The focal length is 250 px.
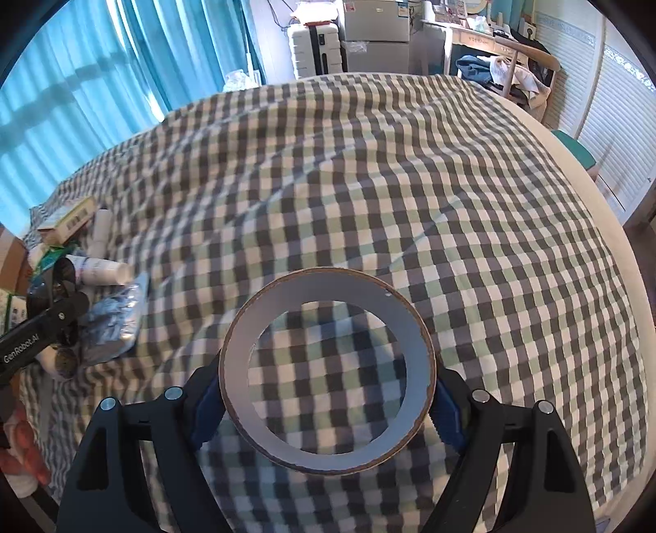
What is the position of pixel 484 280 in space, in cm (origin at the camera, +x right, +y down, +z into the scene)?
(9.5, 0.3, 13.4)

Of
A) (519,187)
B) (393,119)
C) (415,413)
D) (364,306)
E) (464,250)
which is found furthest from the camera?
(393,119)

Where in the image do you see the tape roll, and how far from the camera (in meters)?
(326, 371), 0.131 meters

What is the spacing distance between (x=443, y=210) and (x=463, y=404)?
13.8cm

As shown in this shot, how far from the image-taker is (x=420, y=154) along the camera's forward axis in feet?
0.624

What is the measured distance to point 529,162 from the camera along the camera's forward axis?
0.174m

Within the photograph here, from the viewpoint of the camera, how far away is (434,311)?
0.132 metres

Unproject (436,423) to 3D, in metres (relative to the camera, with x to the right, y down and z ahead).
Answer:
(0.041, 0.056, 0.077)

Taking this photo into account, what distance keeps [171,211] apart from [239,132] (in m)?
0.097

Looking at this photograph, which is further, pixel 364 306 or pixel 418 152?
pixel 418 152

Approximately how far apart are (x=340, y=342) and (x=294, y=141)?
7.39 inches

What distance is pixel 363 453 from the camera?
0.075 meters

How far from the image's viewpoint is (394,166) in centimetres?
18.2

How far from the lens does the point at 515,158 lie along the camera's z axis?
0.595 ft

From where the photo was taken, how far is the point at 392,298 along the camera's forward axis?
98mm

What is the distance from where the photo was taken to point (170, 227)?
18.7cm

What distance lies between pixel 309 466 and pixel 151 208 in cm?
24.1

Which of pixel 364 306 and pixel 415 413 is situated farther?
pixel 364 306
